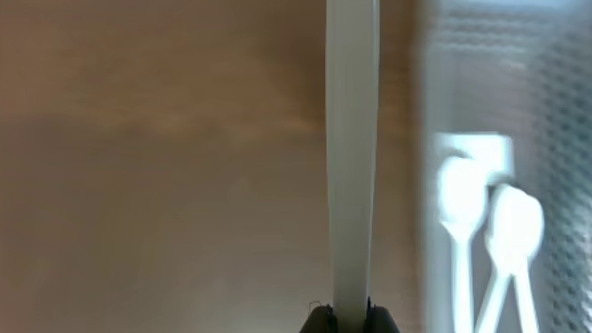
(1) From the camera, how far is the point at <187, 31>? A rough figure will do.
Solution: roughly 39 cm
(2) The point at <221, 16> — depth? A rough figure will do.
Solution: roughly 40 cm
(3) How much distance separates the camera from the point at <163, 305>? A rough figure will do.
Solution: roughly 36 cm
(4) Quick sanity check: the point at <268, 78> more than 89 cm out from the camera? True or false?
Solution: false
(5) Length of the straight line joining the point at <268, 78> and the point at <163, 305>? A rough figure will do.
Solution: roughly 21 cm
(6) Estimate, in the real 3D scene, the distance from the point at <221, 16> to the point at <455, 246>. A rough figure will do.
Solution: roughly 29 cm
